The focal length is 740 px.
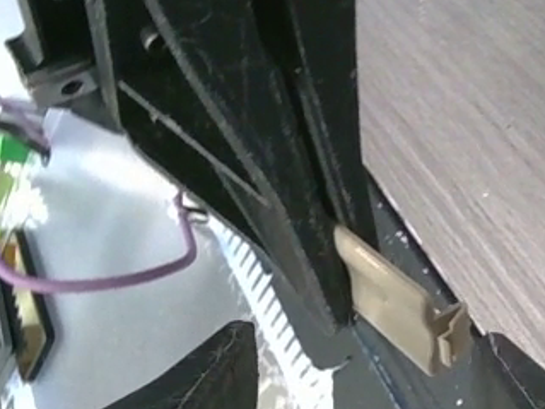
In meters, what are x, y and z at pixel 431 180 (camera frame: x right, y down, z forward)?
(0.086, -0.013, 0.391)

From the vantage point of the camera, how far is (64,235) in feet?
2.52

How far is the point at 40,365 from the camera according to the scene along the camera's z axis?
0.78 metres

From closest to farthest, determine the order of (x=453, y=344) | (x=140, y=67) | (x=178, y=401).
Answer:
(x=178, y=401), (x=453, y=344), (x=140, y=67)

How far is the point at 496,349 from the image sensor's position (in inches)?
4.61

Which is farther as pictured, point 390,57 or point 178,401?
point 390,57

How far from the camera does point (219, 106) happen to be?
0.15m

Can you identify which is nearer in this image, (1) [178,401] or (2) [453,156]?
(1) [178,401]

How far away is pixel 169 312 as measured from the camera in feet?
1.92

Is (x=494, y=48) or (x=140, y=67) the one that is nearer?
(x=140, y=67)

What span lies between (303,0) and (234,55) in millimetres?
18

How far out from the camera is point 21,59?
0.634ft

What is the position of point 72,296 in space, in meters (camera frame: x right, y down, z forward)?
(-0.187, 0.089, 0.736)

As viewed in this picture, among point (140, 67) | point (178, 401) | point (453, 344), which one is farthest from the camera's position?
point (140, 67)

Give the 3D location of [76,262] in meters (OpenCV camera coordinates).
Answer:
(-0.184, 0.057, 0.736)

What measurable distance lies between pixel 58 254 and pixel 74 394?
14.5cm

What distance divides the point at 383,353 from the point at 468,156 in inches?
4.62

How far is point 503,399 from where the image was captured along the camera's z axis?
0.10 meters

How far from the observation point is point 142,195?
64.6 centimetres

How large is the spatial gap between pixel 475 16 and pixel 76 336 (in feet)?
1.63

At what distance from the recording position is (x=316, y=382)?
43.9cm

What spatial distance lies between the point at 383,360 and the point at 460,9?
194mm

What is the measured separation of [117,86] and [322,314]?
73mm
